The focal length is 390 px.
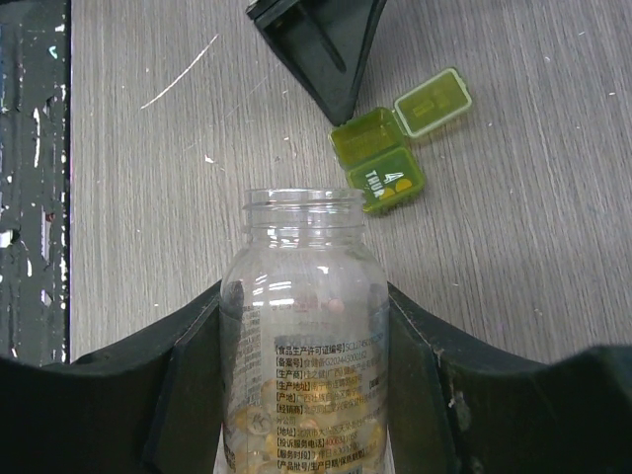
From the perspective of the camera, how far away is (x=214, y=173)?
271 millimetres

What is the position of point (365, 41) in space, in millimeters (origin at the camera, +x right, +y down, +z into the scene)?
(29, -105, 203)

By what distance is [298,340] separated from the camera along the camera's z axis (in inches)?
3.86

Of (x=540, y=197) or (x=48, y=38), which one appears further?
(x=48, y=38)

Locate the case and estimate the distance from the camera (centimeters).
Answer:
[380, 163], 22.6 centimeters

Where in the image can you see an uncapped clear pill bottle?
(301, 336)

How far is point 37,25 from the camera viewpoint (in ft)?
1.049

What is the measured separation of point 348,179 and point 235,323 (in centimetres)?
14.5

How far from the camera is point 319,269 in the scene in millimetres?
103

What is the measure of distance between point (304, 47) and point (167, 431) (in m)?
0.188

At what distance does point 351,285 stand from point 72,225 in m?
0.266

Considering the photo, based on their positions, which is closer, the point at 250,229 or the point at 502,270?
the point at 250,229

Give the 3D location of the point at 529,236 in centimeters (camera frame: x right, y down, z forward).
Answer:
(12.9, -0.3, 22.7)

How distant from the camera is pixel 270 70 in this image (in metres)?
0.274

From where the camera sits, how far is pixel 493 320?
0.738 feet

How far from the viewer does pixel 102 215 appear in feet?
0.934

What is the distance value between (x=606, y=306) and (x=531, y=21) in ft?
0.594

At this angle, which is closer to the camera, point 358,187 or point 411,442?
point 411,442

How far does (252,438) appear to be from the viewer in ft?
0.332
